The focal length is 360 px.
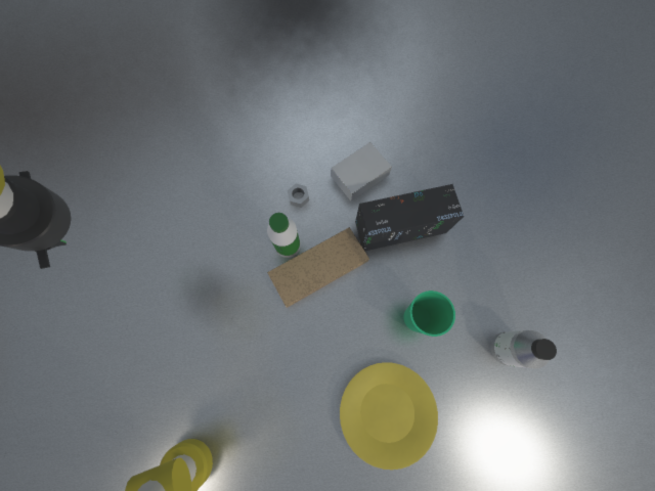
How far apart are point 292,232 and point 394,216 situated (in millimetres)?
174

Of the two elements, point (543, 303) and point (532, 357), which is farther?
point (543, 303)

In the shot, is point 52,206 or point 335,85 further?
point 335,85

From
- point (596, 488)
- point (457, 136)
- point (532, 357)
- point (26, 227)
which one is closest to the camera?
point (26, 227)

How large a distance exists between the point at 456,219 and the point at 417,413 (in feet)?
1.104

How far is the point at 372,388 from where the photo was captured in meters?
0.617

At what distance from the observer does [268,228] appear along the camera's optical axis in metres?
0.589

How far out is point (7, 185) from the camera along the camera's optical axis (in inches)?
12.36

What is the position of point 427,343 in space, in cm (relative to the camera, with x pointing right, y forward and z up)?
(17.9, 64.1, -17.5)

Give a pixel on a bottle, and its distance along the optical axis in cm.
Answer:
(284, 235), 57.7 cm

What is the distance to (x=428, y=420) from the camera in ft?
1.952

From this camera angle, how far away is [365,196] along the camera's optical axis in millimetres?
718

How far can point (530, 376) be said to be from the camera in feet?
2.054

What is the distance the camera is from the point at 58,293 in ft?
2.183

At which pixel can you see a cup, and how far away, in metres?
[430, 314], 0.645 metres

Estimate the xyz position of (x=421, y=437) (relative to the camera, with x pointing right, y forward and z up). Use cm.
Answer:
(15.4, 58.9, -31.6)

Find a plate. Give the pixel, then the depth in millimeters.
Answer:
(389, 415), 605 millimeters

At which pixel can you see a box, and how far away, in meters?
(360,171), 0.692 meters

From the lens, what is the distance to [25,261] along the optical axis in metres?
0.682

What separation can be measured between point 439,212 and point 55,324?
713 mm

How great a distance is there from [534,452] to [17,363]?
90.0 cm
